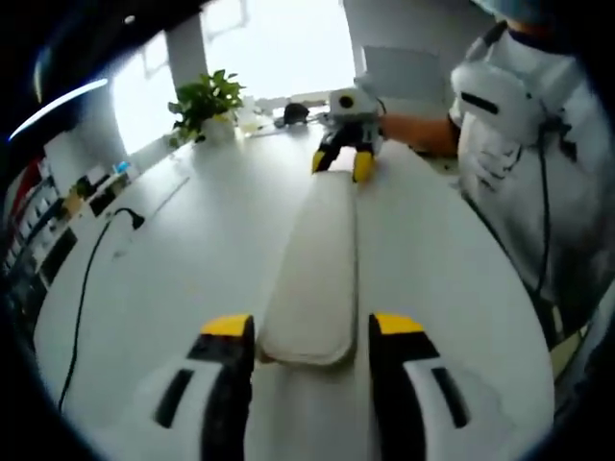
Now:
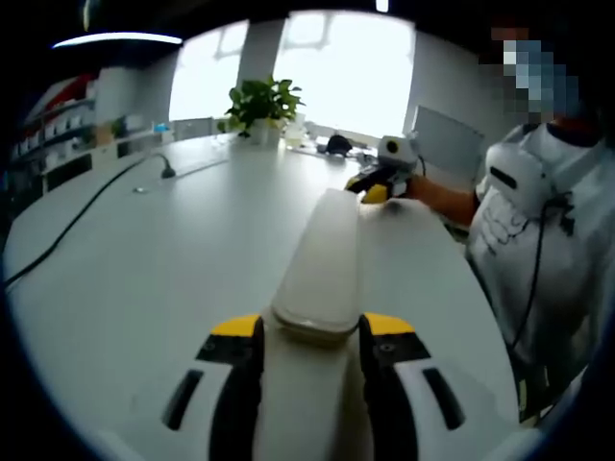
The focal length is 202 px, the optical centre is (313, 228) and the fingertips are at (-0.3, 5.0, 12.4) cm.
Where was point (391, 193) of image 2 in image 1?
[373, 154]
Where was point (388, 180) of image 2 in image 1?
[363, 140]
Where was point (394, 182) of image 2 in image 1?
[371, 141]
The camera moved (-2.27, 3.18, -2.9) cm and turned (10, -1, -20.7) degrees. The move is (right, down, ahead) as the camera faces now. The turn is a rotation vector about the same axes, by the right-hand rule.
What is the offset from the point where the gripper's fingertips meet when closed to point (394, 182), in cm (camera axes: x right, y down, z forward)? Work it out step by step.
Match in image 1: (371, 141)
Lens distortion: too large to triangulate
Estimated depth ≈ 31.2 cm
Right of the camera ≈ 13.5 cm
Down from the camera ≈ -7.7 cm
Offset = (right, down, depth) - fingertips = (13.5, -7.7, 31.2) - (-0.3, 5.0, 12.4) = (13.8, -12.7, 18.8) cm
Would closing now pinch that exact spot? no
